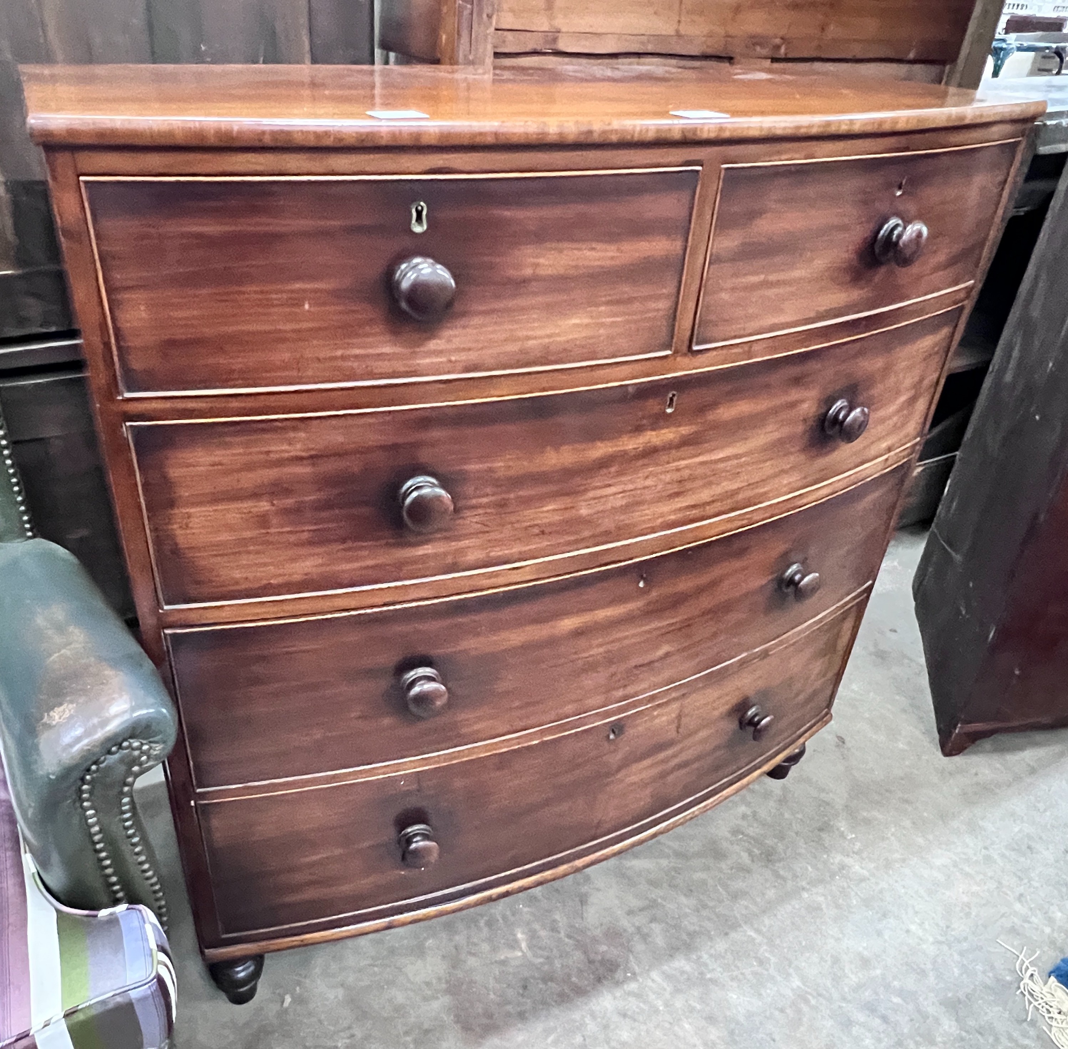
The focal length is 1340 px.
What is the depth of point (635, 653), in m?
1.674
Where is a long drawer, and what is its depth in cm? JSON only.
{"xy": [512, 471], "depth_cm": 141.8}
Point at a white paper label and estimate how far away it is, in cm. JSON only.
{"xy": [700, 114], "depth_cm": 134.5}
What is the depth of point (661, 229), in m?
1.348
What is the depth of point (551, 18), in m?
1.656
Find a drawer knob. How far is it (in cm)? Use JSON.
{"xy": [423, 287], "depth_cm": 123.1}
